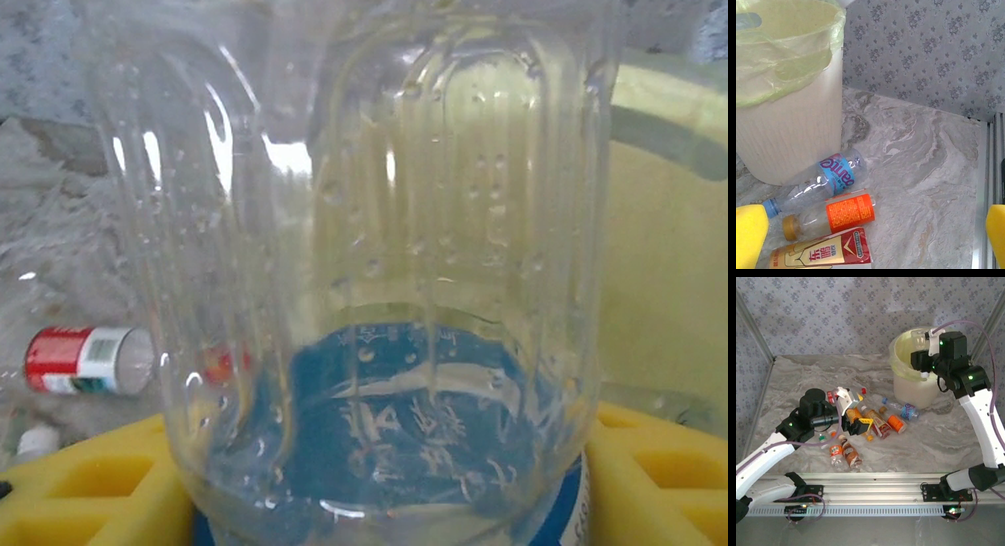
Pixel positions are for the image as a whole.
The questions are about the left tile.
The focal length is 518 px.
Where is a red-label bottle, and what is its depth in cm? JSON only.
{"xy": [84, 361], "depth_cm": 46.7}
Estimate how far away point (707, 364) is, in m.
0.340
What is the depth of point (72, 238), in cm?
63.1
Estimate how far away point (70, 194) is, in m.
0.674
